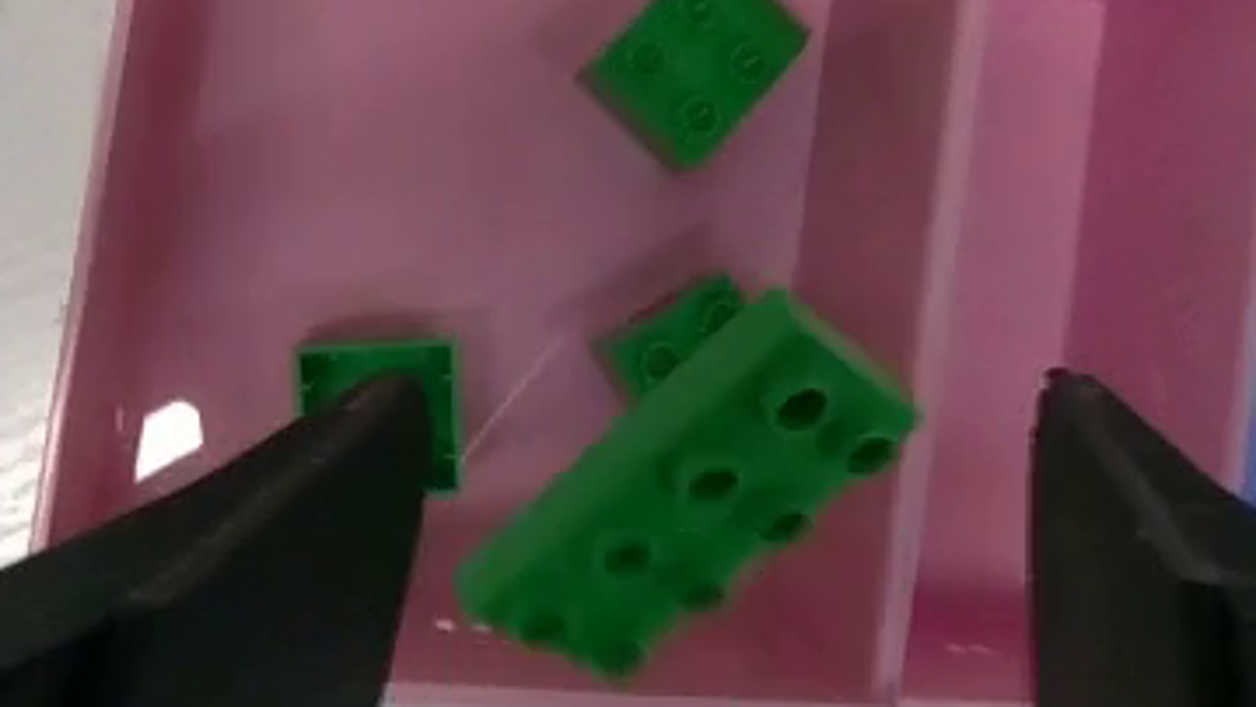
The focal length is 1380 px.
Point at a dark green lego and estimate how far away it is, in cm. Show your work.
Position in the image: (704, 54)
Opposite edges: (648, 8), (751, 108)
Apparent size = sqrt((751 - 648)^2 + (108 - 8)^2) = 144 px
Real size: about 3.1 cm
Depth = focal length * real size / apparent size = 1380 * 3.1 / 144 = 29.7 cm
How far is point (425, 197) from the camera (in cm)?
29.5
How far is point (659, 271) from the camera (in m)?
0.31
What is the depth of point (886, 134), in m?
0.29
